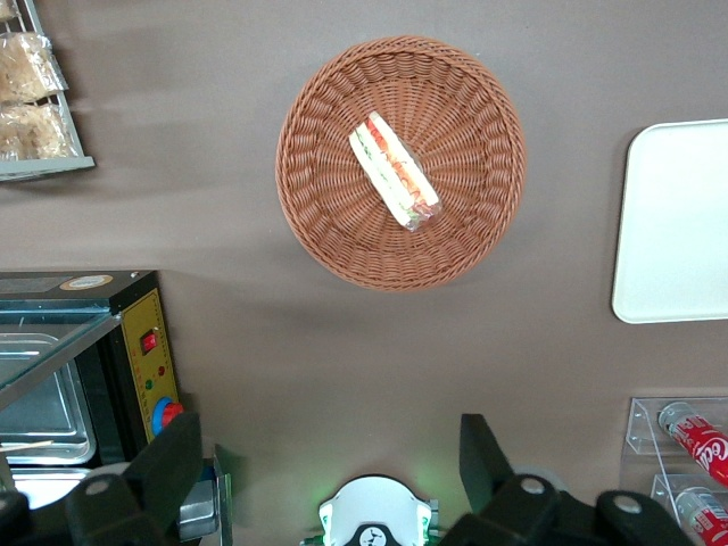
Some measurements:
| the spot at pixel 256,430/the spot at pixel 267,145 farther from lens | spot at pixel 256,430 |
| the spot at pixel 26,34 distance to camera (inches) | 20 |
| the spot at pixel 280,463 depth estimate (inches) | 29 |
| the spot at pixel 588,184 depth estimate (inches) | 22 |
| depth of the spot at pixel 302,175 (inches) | 22 |
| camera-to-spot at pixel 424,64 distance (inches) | 20 |
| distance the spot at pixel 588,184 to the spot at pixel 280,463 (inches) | 25 |
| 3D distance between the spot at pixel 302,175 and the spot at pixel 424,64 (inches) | 8 |
